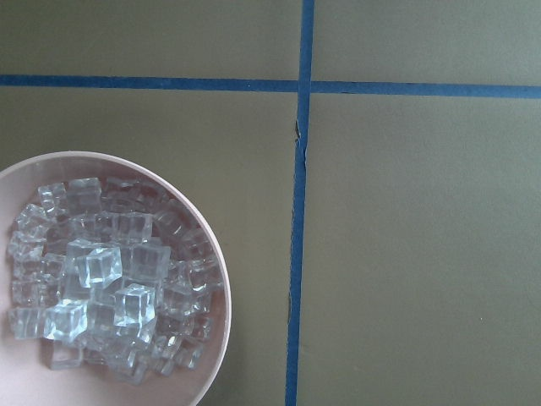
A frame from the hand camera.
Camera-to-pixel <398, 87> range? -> 33.2 cm
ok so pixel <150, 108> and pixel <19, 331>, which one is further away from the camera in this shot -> Pixel <150, 108>
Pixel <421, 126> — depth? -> 33.3 cm
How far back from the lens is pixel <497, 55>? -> 32.6 cm
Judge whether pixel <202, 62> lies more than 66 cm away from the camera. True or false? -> False
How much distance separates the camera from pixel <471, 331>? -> 34.0 cm
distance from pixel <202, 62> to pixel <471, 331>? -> 33.2 cm
